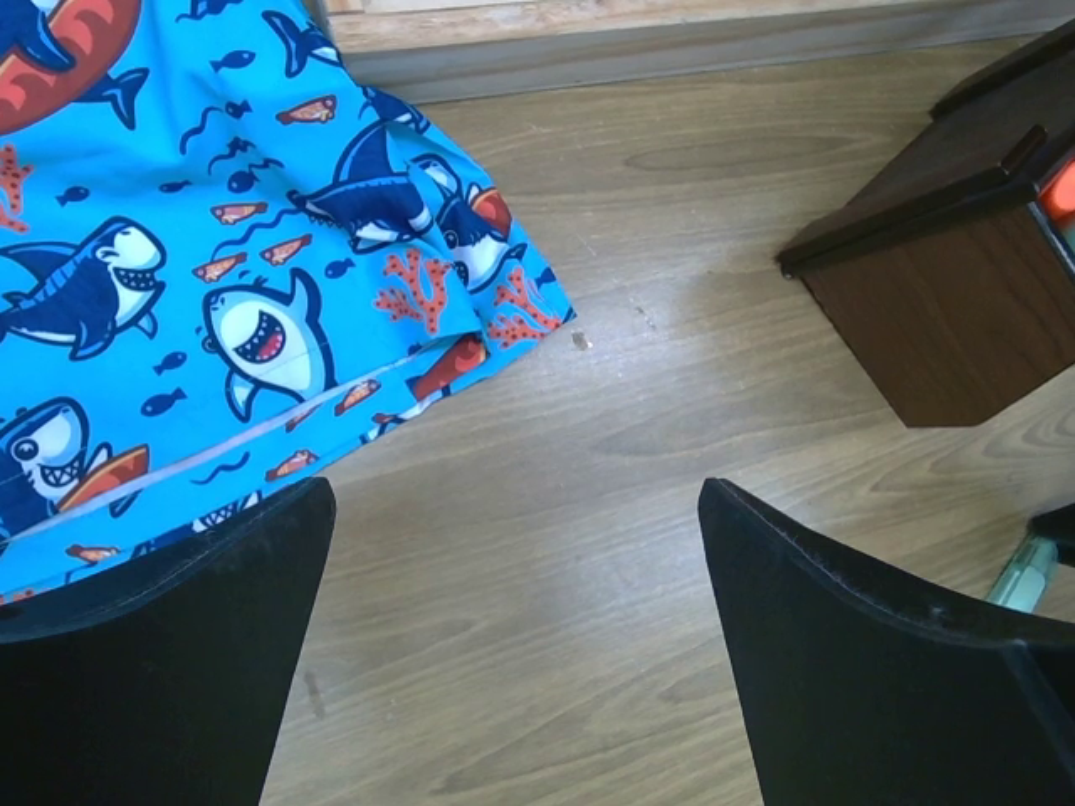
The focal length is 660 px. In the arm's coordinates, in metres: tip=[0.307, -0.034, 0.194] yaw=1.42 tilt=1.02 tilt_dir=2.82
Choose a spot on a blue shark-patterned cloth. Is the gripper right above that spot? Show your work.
Blue shark-patterned cloth: pixel (204, 252)
Going straight down, the gripper lands at: (428, 491)
Offset right in the image: about -0.104 m
Offset up in the image: about 0.108 m
Image right, in the arm's axes = (cos(yaw), sin(yaw)) = (cos(1.42), sin(1.42)) = (0.150, 0.989)
Image up, in the arm's axes = (-sin(yaw), cos(yaw)) = (-0.989, 0.150)
Move = offset right * image right + offset up * image up = -0.104 * (0.150, 0.989) + 0.108 * (-0.989, 0.150) = (-0.122, -0.087) m
Goal = tip + move = (0.307, -0.034) + (-0.122, -0.087) = (0.185, -0.121) m
Length of the move = sqrt((-0.122)^2 + (-0.087)^2) = 0.150 m
Lined up (within 0.02 m)? 0.150 >= 0.02, so no
